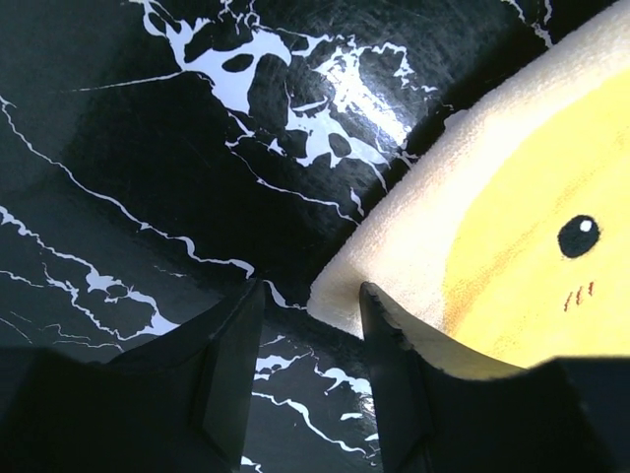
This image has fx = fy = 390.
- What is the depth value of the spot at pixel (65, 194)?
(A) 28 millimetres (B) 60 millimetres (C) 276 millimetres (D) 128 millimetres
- D
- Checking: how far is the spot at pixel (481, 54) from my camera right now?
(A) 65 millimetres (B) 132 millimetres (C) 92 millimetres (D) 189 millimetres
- B
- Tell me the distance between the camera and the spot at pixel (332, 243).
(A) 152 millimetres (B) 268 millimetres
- A
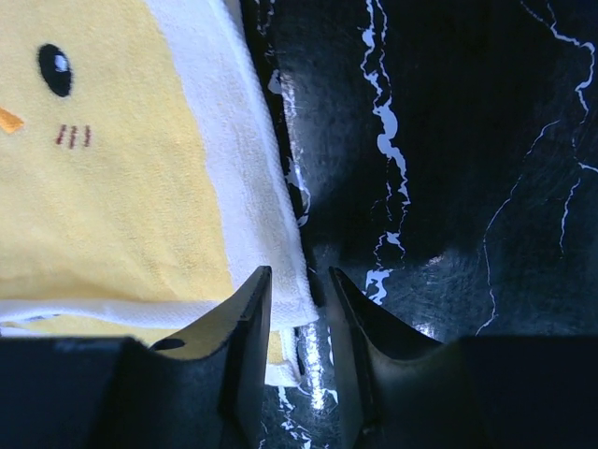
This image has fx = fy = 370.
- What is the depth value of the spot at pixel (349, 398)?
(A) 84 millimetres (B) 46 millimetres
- A
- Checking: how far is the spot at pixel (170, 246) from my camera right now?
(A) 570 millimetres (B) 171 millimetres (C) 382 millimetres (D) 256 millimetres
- B
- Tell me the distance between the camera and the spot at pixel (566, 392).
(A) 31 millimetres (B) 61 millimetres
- A
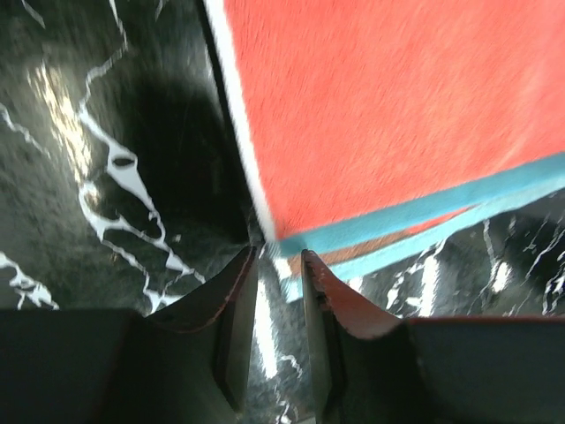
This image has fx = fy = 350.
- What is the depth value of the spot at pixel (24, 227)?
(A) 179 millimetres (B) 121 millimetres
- B
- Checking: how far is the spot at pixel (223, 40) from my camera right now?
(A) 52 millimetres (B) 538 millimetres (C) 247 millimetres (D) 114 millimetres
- D
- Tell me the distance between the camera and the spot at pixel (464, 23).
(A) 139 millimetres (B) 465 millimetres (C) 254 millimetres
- A
